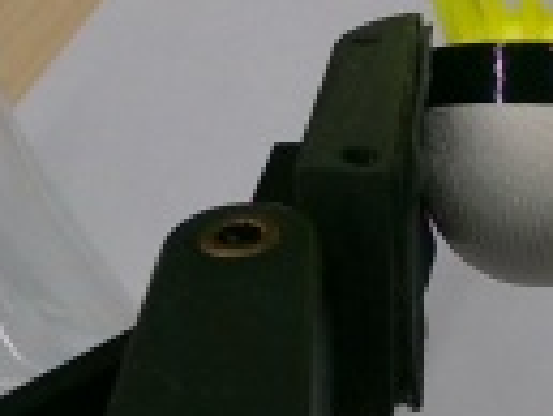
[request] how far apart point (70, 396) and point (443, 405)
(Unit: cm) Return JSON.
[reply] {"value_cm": 20.2}
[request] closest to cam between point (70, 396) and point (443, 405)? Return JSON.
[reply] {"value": "point (70, 396)"}
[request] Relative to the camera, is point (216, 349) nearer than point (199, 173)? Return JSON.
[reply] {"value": true}
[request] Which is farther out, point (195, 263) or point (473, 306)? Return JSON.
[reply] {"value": "point (473, 306)"}
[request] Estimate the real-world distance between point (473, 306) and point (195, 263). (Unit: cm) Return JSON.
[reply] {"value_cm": 21.4}
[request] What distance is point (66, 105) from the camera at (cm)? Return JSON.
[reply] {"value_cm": 37.6}
